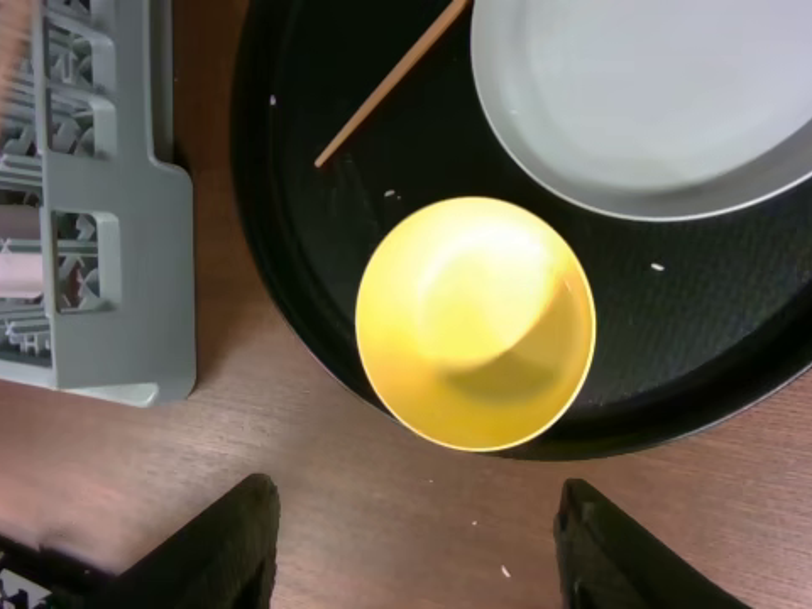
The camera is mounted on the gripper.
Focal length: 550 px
**Question:** Is the shallow black tray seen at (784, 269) leftward or rightward of the gripper?
**Answer:** Right

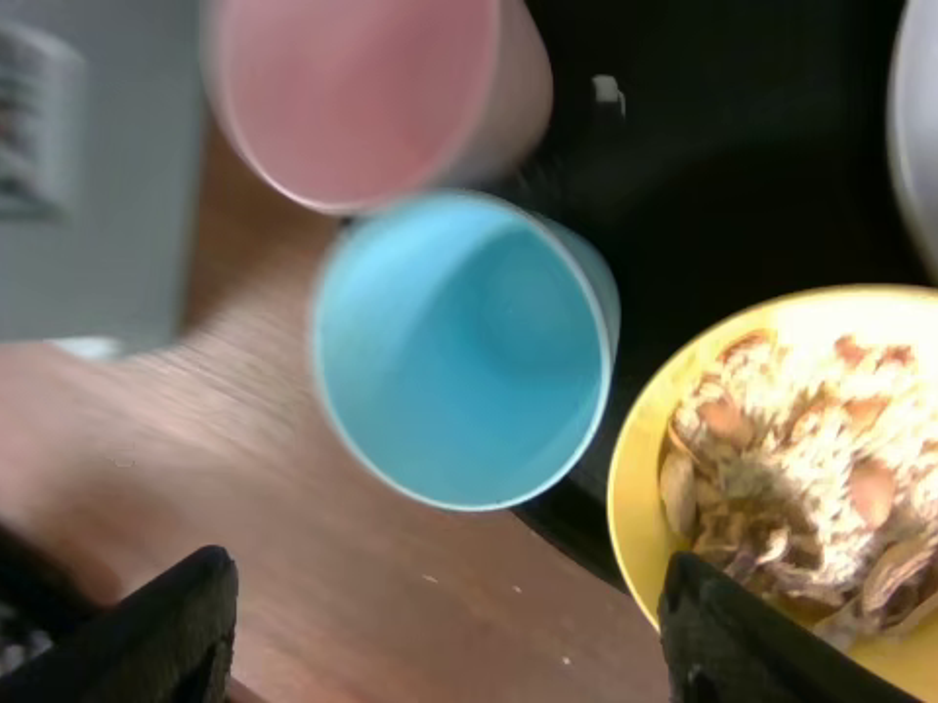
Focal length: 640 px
**Question:** Is the pink cup seen at (374, 88) leftward or rightward of the gripper?
**Answer:** Left

